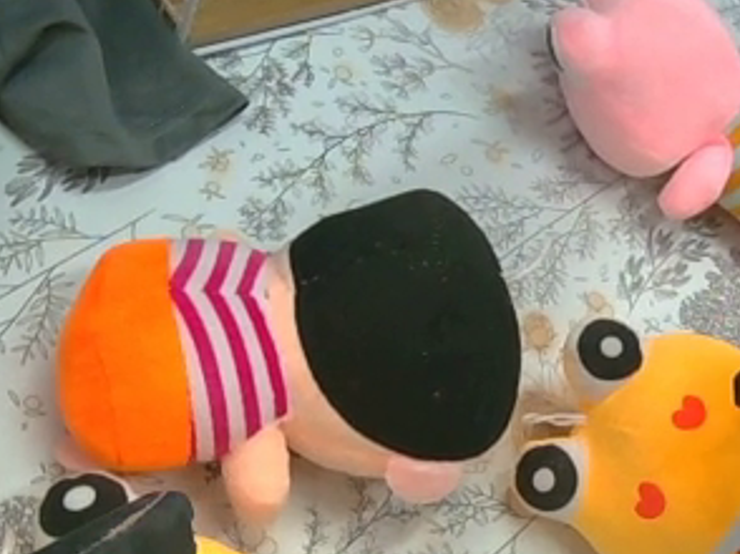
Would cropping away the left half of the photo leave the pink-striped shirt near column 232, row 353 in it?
no
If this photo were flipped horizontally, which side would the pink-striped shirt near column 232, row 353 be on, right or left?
right
